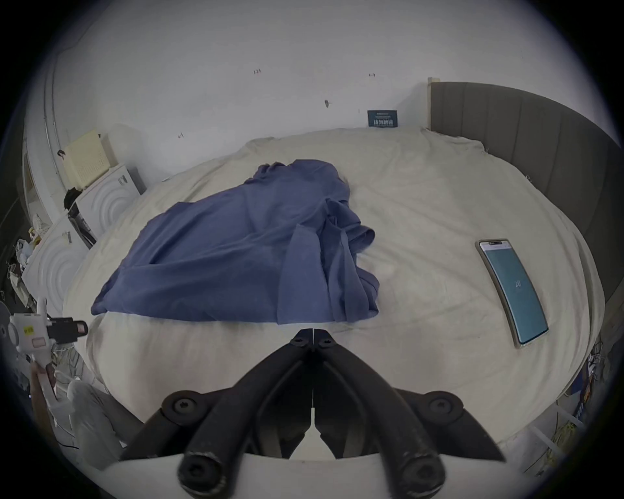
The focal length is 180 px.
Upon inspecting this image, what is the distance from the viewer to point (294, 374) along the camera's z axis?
0.070 m

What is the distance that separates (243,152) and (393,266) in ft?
2.834

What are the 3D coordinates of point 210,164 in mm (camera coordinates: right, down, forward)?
(-529, -443, 806)

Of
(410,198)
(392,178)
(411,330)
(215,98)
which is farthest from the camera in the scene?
(215,98)

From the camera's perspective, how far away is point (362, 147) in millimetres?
537

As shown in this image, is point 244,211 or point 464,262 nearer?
point 464,262

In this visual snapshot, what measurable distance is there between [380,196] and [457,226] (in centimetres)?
14.5

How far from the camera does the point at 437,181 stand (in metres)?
0.318

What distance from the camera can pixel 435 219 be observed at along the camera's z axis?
0.251 meters

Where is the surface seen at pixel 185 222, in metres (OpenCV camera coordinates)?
(-0.297, -0.065, 0.365)

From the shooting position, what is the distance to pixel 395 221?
0.860ft

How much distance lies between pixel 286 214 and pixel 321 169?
15.8cm

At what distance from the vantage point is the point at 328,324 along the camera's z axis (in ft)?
0.571

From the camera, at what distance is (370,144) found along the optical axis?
0.564m

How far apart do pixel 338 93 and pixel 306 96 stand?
0.173 metres

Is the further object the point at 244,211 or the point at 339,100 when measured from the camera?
the point at 339,100

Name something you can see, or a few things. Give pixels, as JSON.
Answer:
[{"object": "phone", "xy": [513, 291]}]

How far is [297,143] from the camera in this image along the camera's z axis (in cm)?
71.1
